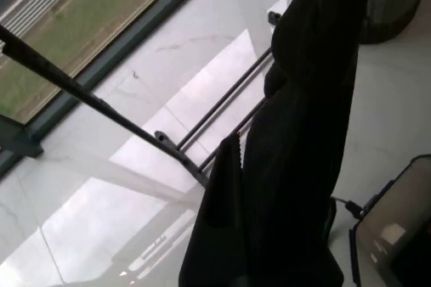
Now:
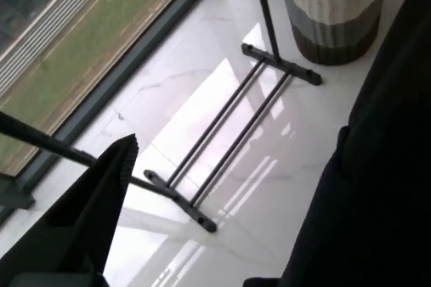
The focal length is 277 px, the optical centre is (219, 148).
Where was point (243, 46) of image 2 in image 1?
[270, 14]
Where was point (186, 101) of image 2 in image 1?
[204, 66]
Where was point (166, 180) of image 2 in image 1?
[176, 143]
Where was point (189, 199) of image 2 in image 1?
[198, 165]
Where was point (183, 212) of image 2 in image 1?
[191, 177]
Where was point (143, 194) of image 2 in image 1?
[152, 155]
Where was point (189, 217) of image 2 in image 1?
[197, 182]
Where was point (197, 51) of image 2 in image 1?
[220, 15]
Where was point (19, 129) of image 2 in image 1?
[41, 63]
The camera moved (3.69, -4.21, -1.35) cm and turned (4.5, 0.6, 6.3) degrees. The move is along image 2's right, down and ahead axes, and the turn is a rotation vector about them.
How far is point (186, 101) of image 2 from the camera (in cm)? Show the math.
Same point in image 1: (204, 66)
Lens distortion: small
Without the rotation = (204, 66) rotated by (-4.5, -0.6, -6.3) degrees = (194, 91)
Shift in y = 91 − 101 = -10 px
Pixels from centre = 91 − 148 = -57 px
Depth = (focal length × move down − pixels from centre × move ahead) ÷ shift = (277 × (-4.21) − (-57) × (-1.35)) ÷ (-10) = (-1166.17 − 76.95) ÷ (-10) = -1243.12 ÷ (-10) = 124.3 cm
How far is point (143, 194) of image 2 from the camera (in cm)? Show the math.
Same point in image 1: (152, 155)
Lens distortion: small
Without the rotation = (152, 155) rotated by (-4.5, -0.6, -6.3) degrees = (151, 184)
Shift in y = 184 − 194 = -10 px
Pixels from centre = 184 − 148 = 36 px
Depth = (focal length × move down − pixels from centre × move ahead) ÷ shift = (277 × (-4.21) − 36 × (-1.35)) ÷ (-10) = (-1166.17 − (-48.6)) ÷ (-10) = -1117.57 ÷ (-10) = 111.8 cm
